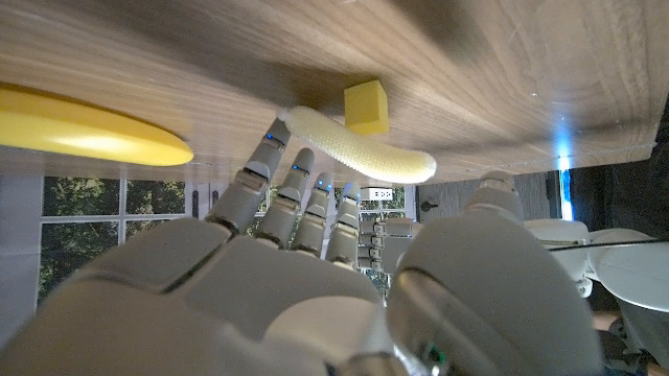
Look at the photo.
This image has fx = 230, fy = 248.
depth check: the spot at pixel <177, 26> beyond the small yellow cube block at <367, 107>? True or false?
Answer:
False
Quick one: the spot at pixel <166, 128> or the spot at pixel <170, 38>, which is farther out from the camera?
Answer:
spot at pixel <166, 128>
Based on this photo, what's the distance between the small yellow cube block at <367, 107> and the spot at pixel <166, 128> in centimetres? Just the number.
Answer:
20.7
